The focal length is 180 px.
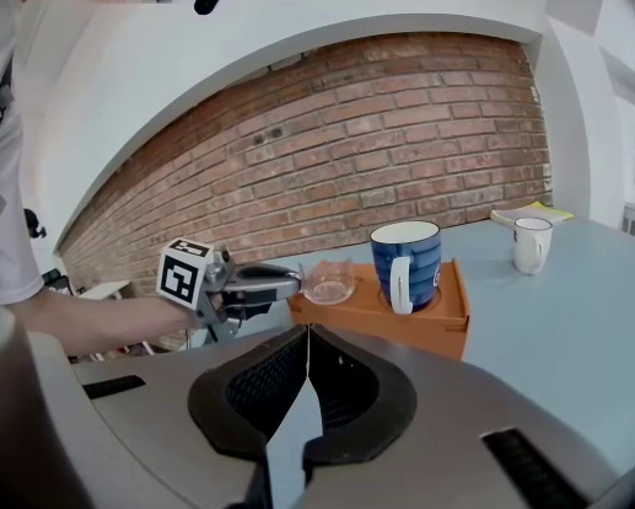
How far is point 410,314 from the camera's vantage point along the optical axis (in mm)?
199

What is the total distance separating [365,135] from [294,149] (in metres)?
0.23

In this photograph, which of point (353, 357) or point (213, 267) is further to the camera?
point (213, 267)

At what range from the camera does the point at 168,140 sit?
58.4 cm

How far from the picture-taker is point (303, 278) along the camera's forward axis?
0.27m

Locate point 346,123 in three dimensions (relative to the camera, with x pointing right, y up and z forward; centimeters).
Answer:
(9.6, 40.5, 49.5)

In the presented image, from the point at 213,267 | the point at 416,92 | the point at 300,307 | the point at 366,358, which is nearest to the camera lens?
the point at 366,358

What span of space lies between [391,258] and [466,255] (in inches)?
14.21

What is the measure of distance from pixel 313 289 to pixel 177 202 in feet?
2.65

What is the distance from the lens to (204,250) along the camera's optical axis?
240mm

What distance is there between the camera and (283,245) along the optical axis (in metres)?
0.69

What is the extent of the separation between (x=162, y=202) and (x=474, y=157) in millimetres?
1292

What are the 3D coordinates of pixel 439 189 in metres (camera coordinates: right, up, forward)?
(0.399, 0.203, 0.526)

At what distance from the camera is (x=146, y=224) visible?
0.77m

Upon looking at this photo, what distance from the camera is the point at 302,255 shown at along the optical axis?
0.68 metres

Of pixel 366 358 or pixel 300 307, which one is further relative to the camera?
pixel 300 307

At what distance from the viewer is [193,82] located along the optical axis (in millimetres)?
370
